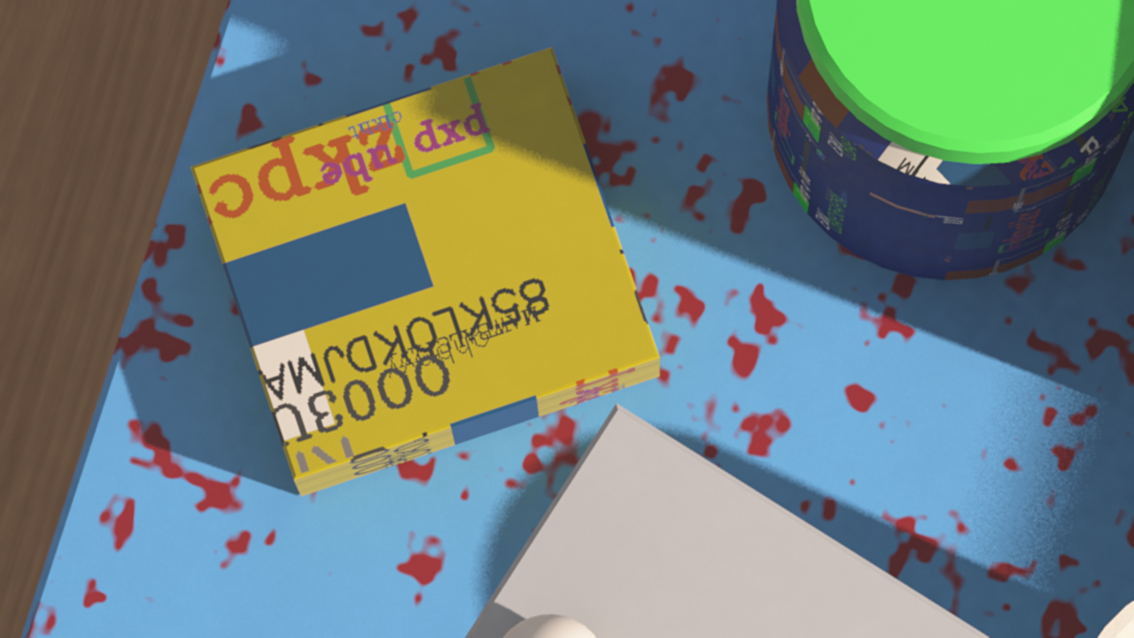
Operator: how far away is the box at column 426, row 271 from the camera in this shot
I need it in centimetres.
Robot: Roughly 116.0 centimeters.
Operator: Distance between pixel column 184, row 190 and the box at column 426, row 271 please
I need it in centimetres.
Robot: Roughly 6.9 centimeters.
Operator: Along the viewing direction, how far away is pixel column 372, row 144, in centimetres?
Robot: Roughly 116.6 centimeters.
